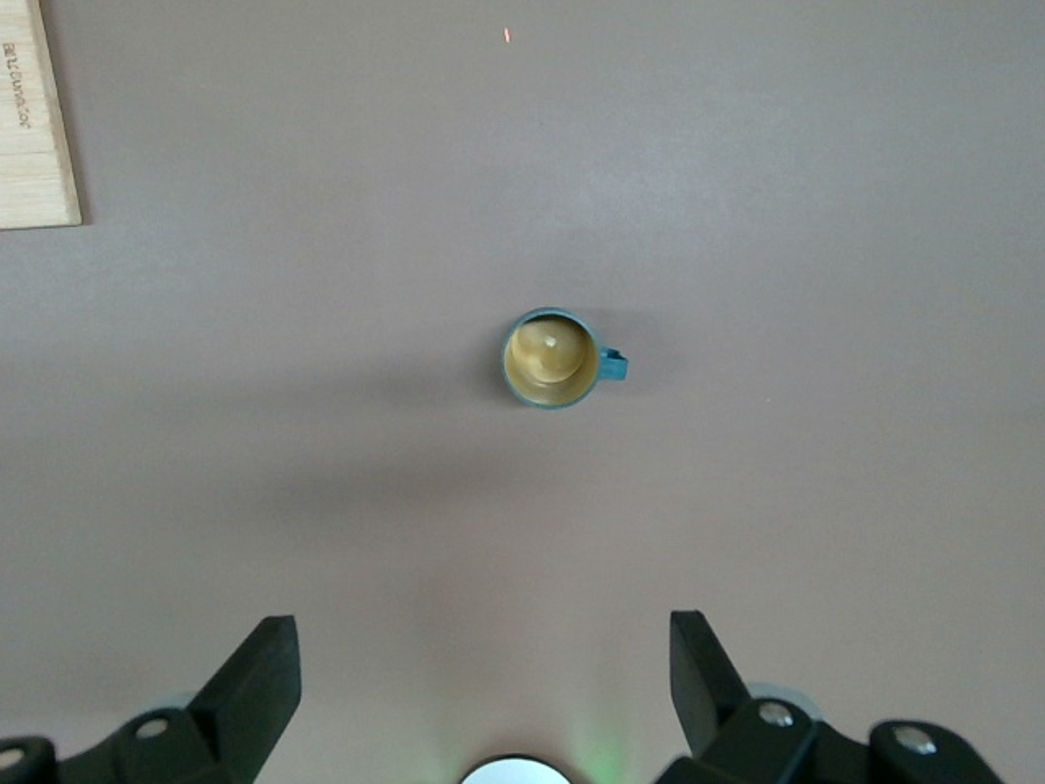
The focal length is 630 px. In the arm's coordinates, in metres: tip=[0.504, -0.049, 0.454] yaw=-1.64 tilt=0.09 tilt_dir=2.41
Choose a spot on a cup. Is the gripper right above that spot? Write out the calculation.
Cup: at (554, 360)
Spot straight below the gripper: (536, 370)
Error right in the image: about 0.017 m
Error up in the image: about 0.010 m
Image right, in the arm's axes = (cos(yaw), sin(yaw)) = (cos(-1.64), sin(-1.64)) = (-0.069, -0.998)
Image up, in the arm's axes = (-sin(yaw), cos(yaw)) = (0.998, -0.069)
Move = error right * image right + error up * image up = 0.017 * (-0.069, -0.998) + 0.010 * (0.998, -0.069) = (0.009, -0.018) m
New position = tip + move = (0.504, -0.049) + (0.009, -0.018) = (0.513, -0.067) m
Length of the move = sqrt(0.009^2 + (-0.018)^2) = 0.02012 m
Lined up (within 0.02 m)? 0.02012 >= 0.02, so no
